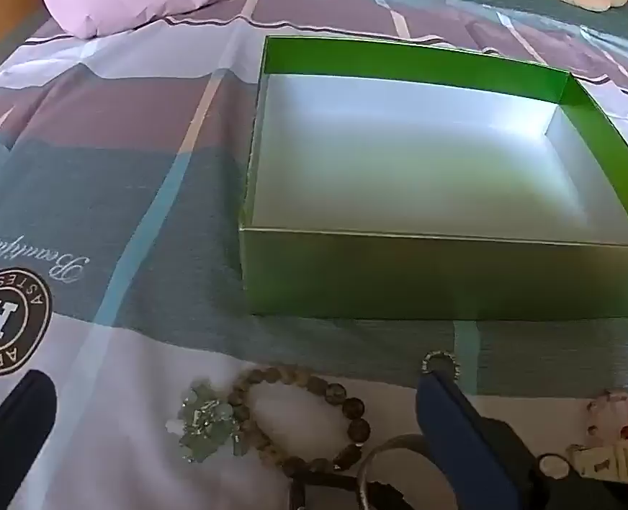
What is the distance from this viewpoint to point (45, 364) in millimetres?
205

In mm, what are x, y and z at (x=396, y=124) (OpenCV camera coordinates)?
(72, -108, 358)

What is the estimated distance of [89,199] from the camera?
28.5 centimetres

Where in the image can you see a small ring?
[440, 361]

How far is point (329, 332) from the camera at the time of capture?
23.4 cm

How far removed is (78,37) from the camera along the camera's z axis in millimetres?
447

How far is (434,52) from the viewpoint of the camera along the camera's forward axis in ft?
1.038

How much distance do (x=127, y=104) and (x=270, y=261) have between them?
10.32 inches

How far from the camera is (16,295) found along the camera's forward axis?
0.229 m

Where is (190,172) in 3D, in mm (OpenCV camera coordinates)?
(-88, -60, 307)

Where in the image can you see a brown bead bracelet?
[306,424]

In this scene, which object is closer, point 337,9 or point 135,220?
point 135,220

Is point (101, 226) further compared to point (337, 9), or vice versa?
point (337, 9)

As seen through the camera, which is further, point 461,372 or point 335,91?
point 335,91

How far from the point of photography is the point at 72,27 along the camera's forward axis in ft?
1.418

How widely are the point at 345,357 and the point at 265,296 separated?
0.053 m

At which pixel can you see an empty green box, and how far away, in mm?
(450, 286), 217 mm

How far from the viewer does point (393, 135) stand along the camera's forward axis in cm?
34.8

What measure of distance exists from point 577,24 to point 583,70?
0.856ft

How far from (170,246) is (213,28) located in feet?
1.130
